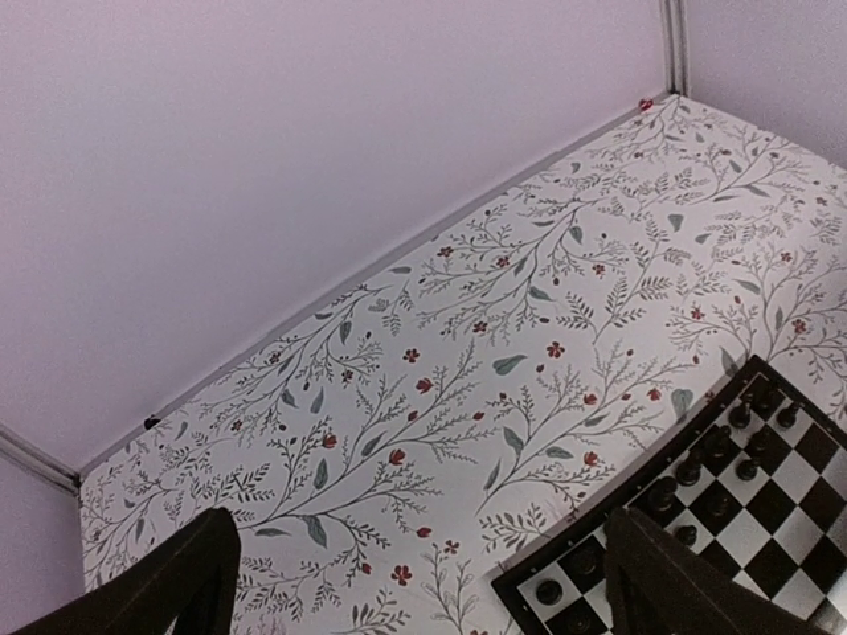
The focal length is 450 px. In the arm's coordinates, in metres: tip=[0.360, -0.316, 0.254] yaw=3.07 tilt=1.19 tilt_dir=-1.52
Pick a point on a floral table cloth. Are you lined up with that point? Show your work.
Floral table cloth: at (413, 435)
Where the gripper would land if lowered vertically: (522, 604)
Gap right in the image ≈ -0.084 m
Gap up in the image ≈ 0.154 m
Image right, in the arm's axes = (cos(yaw), sin(yaw)) = (cos(3.07), sin(3.07)) = (-0.997, 0.072)
Image up, in the arm's axes = (-sin(yaw), cos(yaw)) = (-0.072, -0.997)
Move = gap right × image right + gap up × image up = -0.084 × (-0.997, 0.072) + 0.154 × (-0.072, -0.997) = (0.073, -0.160) m
Target = tip + move = (0.360, -0.316) + (0.073, -0.160) = (0.433, -0.476) m
Distance to move = √(0.073² + (-0.160)²) = 0.176 m
Lined up (within 0.02 m)? 0.176 ≥ 0.02, so no
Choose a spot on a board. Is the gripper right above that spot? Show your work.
Board: at (772, 525)
Where the gripper would land if lowered vertically: (522, 604)
Gap right in the image ≈ 0.183 m
Gap up in the image ≈ 0.014 m
Image right, in the arm's axes = (cos(yaw), sin(yaw)) = (cos(3.07), sin(3.07)) = (-0.997, 0.072)
Image up, in the arm's axes = (-sin(yaw), cos(yaw)) = (-0.072, -0.997)
Move = gap right × image right + gap up × image up = 0.183 × (-0.997, 0.072) + 0.014 × (-0.072, -0.997) = (-0.183, -0.001) m
Target = tip + move = (0.360, -0.316) + (-0.183, -0.001) = (0.177, -0.317) m
Distance to move = √((-0.183)² + (-0.001)²) = 0.183 m
Lined up (within 0.02 m)? 0.183 ≥ 0.02, so no
